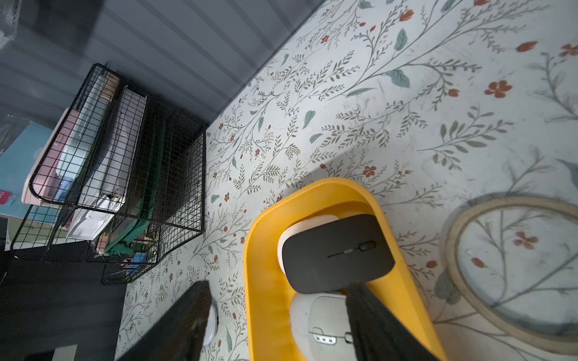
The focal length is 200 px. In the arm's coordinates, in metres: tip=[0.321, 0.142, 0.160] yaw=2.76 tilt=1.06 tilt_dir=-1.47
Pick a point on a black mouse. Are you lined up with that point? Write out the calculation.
Black mouse: at (338, 254)
Where the gripper would land if it went straight down: (378, 283)
Gap right in the picture ≈ -0.021 m
Gap up in the picture ≈ 0.024 m
Picture right, in the arm's axes = (cos(yaw), sin(yaw)) = (cos(2.76), sin(2.76)) = (-0.928, 0.372)
Picture up, in the arm's axes = (-sin(yaw), cos(yaw)) = (-0.372, -0.928)
Move = gap right × picture right + gap up × picture up = -0.021 × (-0.928, 0.372) + 0.024 × (-0.372, -0.928) = (0.011, -0.030) m
Goal = tip + move = (0.321, 0.142) + (0.011, -0.030) = (0.332, 0.112) m
Length of the move = √(0.011² + (-0.030)²) = 0.032 m
Lined up (within 0.02 m)? 0.032 ≥ 0.02, so no
